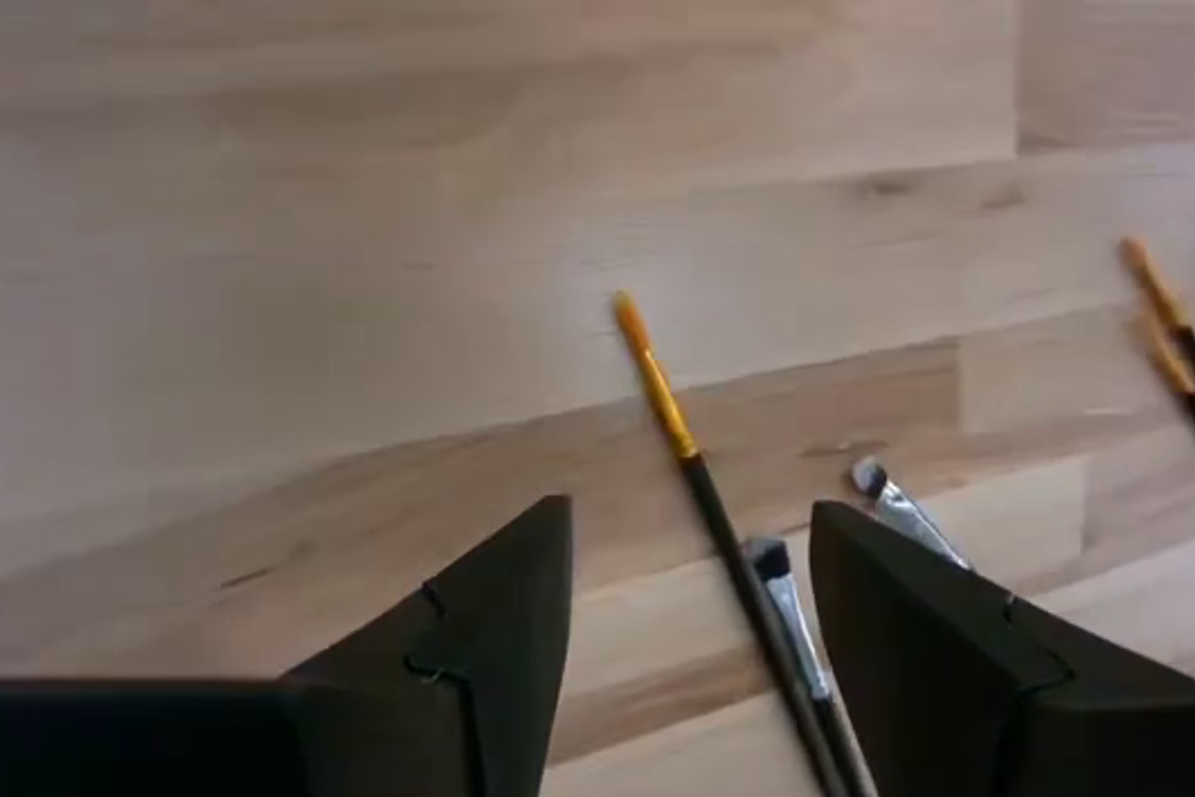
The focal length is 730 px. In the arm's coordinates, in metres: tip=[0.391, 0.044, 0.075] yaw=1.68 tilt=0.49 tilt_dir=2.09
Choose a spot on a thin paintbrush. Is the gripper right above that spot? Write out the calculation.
Thin paintbrush: at (1164, 302)
Spot straight below the gripper: (554, 462)
Gap right in the image ≈ 0.187 m
Gap up in the image ≈ 0.034 m
Image right, in the arm's axes = (cos(yaw), sin(yaw)) = (cos(1.68), sin(1.68)) = (-0.109, 0.994)
Image up, in the arm's axes = (-sin(yaw), cos(yaw)) = (-0.994, -0.109)
Move = gap right * image right + gap up * image up = 0.187 * (-0.109, 0.994) + 0.034 * (-0.994, -0.109) = (-0.054, 0.182) m
New position = tip + move = (0.391, 0.044) + (-0.054, 0.182) = (0.337, 0.226) m
Length of the move = sqrt((-0.054)^2 + 0.182^2) = 0.190 m
Lined up (within 0.02 m)? 0.190 >= 0.02, so no
